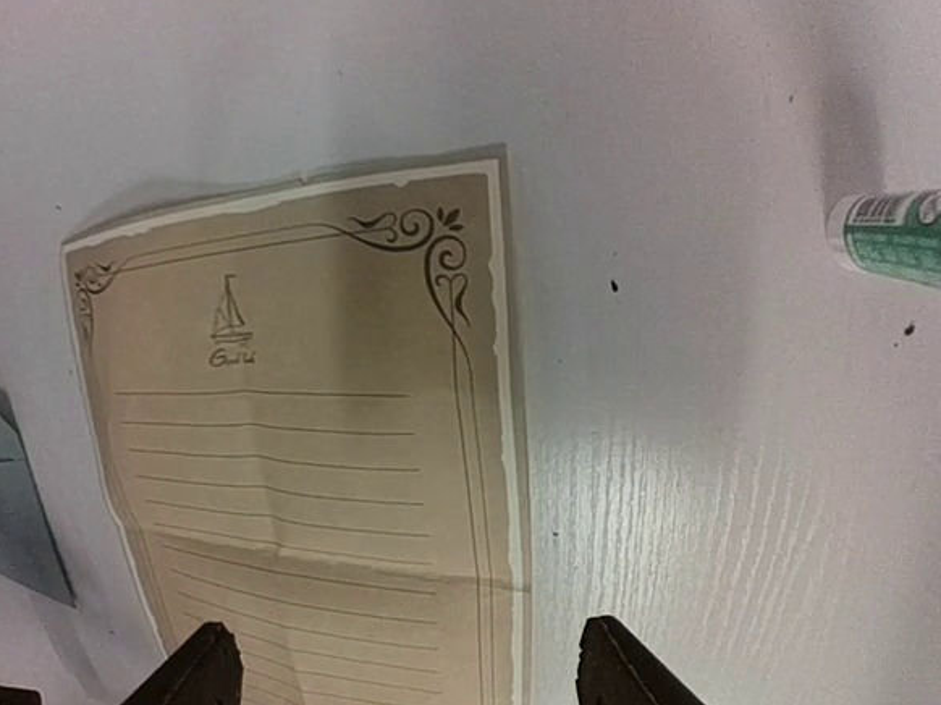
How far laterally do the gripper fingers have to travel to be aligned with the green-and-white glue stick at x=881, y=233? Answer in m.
right by 0.102 metres

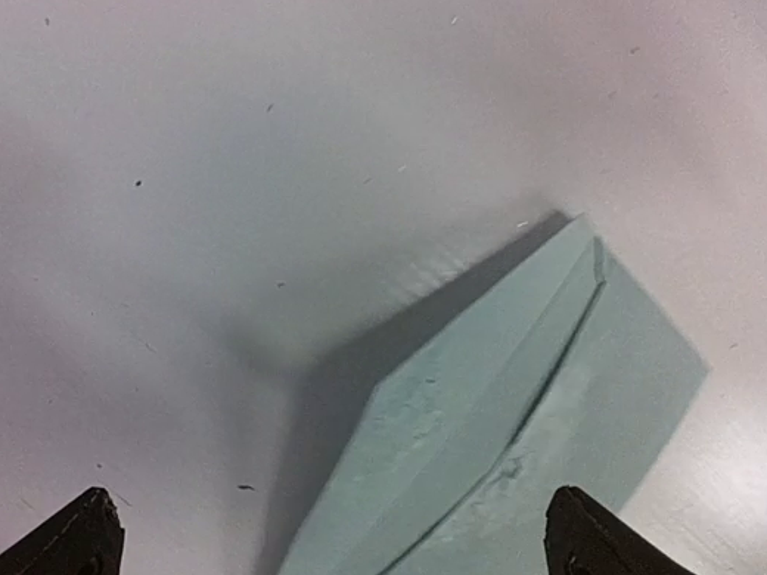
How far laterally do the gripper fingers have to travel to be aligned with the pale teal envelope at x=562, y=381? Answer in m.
right by 0.105 metres

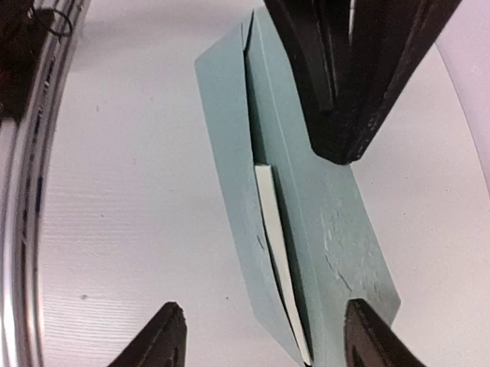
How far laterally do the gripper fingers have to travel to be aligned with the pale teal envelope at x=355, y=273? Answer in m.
right by 0.034 metres

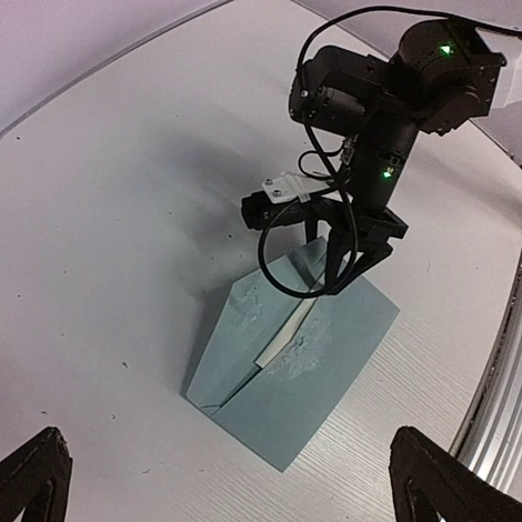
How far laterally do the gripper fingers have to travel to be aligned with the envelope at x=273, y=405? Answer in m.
right by 0.041 metres

